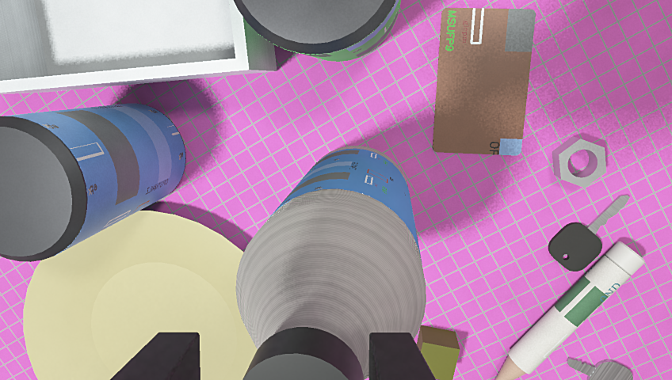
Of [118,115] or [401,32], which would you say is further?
[401,32]

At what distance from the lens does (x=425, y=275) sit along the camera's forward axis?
34.1 cm

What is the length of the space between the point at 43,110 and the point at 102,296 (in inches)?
5.25

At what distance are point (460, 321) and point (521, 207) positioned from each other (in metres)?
0.087

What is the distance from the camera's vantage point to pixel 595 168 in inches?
11.94

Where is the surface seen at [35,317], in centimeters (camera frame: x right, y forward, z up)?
(-20.9, 35.8, -8.8)

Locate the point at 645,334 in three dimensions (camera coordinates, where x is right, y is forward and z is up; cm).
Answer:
(20.1, 33.5, -9.4)

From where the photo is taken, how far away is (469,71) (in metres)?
0.310

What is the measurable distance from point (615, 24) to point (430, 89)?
11.0 cm

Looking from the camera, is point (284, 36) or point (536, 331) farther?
point (536, 331)

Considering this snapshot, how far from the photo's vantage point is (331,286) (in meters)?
0.149

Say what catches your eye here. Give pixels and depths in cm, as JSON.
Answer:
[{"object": "marker", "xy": [571, 311], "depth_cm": 31.8}, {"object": "plate", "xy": [136, 299], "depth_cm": 36.2}, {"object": "block", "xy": [439, 351], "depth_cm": 32.6}, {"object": "card", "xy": [483, 80], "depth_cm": 31.0}, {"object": "nut", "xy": [591, 169], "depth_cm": 30.8}, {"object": "bottle", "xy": [332, 271], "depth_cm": 15.4}]

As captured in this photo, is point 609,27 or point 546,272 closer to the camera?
point 609,27

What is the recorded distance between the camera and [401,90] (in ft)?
1.040

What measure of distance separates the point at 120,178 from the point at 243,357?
16.7 centimetres

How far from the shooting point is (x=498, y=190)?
1.064 ft

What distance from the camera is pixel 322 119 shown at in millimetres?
326

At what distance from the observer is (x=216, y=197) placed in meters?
0.344
